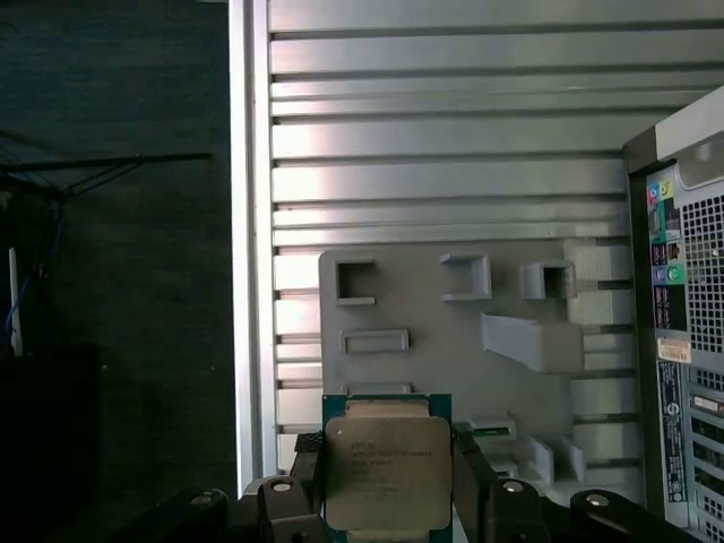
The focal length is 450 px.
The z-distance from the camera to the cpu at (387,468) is 15 centimetres.
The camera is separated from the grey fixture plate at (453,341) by 39 centimetres.
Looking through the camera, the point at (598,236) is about 40 centimetres away.
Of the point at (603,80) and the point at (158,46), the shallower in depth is the point at (603,80).
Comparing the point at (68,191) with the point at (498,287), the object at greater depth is the point at (68,191).
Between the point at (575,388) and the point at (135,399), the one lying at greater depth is the point at (135,399).
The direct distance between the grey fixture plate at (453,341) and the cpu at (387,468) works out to 25 centimetres.
